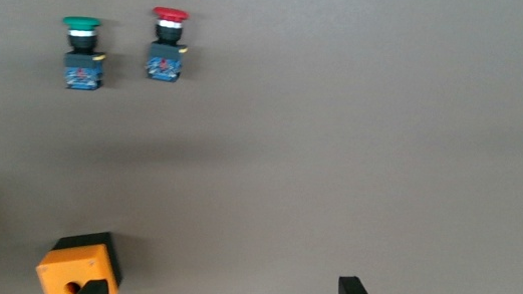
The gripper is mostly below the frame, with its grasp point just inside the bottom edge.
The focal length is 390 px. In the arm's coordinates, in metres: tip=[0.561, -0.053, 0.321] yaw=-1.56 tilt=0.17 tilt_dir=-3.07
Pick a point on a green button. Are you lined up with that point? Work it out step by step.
Green button: at (83, 50)
Spot straight below the gripper: (235, 114)
Error right in the picture ≈ -0.168 m
Error up in the picture ≈ 0.082 m
Picture right, in the arm's axes = (cos(yaw), sin(yaw)) = (cos(-1.56), sin(-1.56)) = (0.011, -1.000)
Picture up, in the arm's axes = (-sin(yaw), cos(yaw)) = (1.000, 0.011)
Move = error right · picture right + error up · picture up = -0.168 · (0.011, -1.000) + 0.082 · (1.000, 0.011) = (0.080, 0.169) m
Goal = tip + move = (0.561, -0.053) + (0.080, 0.169) = (0.641, 0.116) m
Distance to move = √(0.080² + 0.169²) = 0.187 m
Lined up (within 0.02 m)? 0.187 ≥ 0.02, so no
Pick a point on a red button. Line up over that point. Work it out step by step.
Red button: at (169, 46)
Spot straight below the gripper: (235, 114)
Error right in the picture ≈ -0.071 m
Error up in the picture ≈ 0.085 m
Picture right, in the arm's axes = (cos(yaw), sin(yaw)) = (cos(-1.56), sin(-1.56)) = (0.011, -1.000)
Picture up, in the arm's axes = (-sin(yaw), cos(yaw)) = (1.000, 0.011)
Move = error right · picture right + error up · picture up = -0.071 · (0.011, -1.000) + 0.085 · (1.000, 0.011) = (0.084, 0.072) m
Goal = tip + move = (0.561, -0.053) + (0.084, 0.072) = (0.645, 0.019) m
Distance to move = √(0.084² + 0.072²) = 0.111 m
Lined up before moving (within 0.02 m)? 0.111 ≥ 0.02, so no
